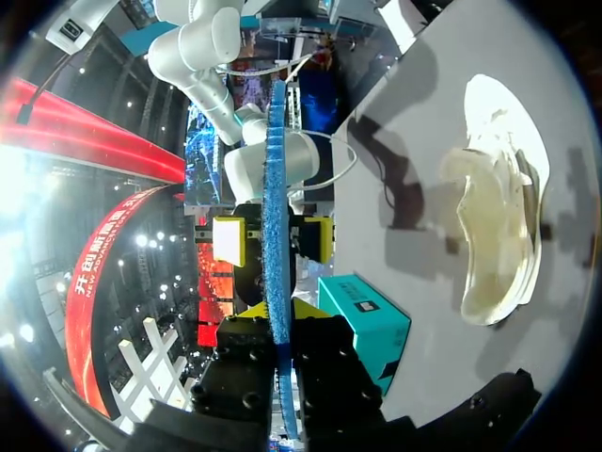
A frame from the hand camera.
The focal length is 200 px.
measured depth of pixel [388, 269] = 48 centimetres
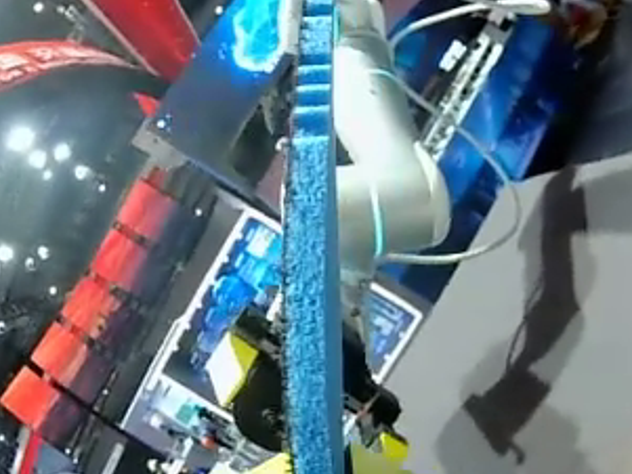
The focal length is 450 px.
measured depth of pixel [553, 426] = 39 centimetres
